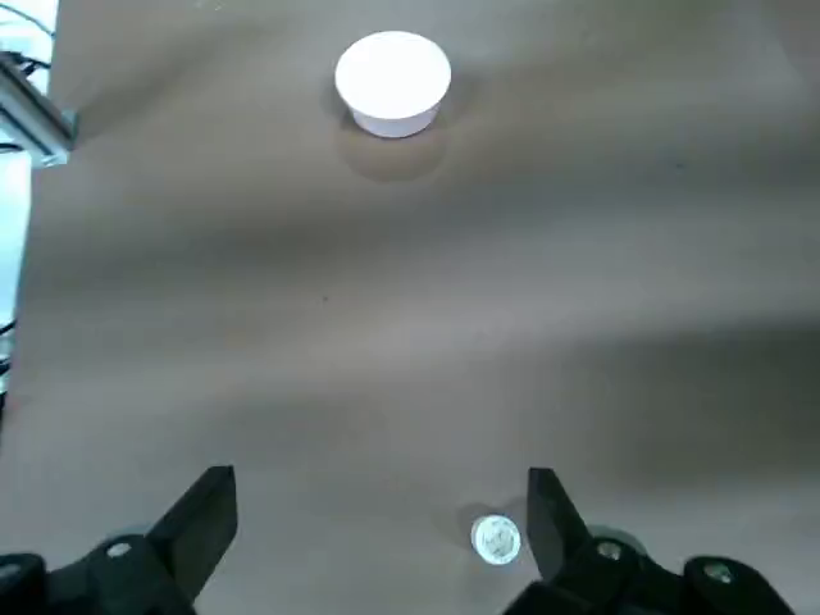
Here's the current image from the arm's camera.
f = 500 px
(1) How wide should I open the fingers to get around the vitamin box near x=496, y=540?
a) 8 millimetres
b) 4 millimetres
c) 37 millimetres
d) 18 millimetres
Solution: c) 37 millimetres
